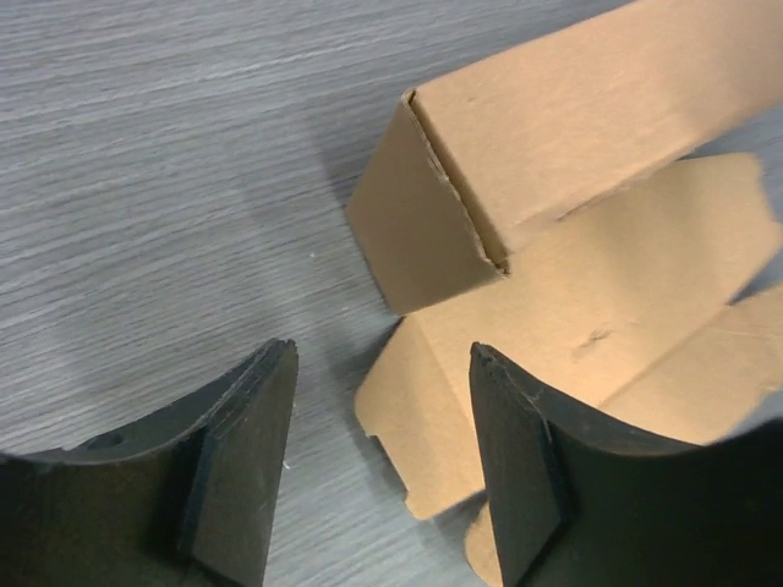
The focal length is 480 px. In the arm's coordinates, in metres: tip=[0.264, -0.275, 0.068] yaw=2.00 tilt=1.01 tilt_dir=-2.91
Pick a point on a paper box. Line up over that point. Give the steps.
Paper box: at (642, 265)
Going straight down, the gripper lands at: (344, 352)
Error right in the image ≈ 0.161 m
Error up in the image ≈ 0.043 m
Image right, in the arm's axes = (cos(yaw), sin(yaw)) = (cos(2.00), sin(2.00)) = (-0.416, 0.909)
Image up, in the arm's axes = (-sin(yaw), cos(yaw)) = (-0.909, -0.416)
Move = error right · image right + error up · image up = 0.161 · (-0.416, 0.909) + 0.043 · (-0.909, -0.416) = (-0.106, 0.128) m
Goal = tip + move = (0.264, -0.275) + (-0.106, 0.128) = (0.158, -0.147) m
Distance to move = √((-0.106)² + 0.128²) = 0.166 m
Already lined up (within 0.02 m)? 0.166 ≥ 0.02, so no
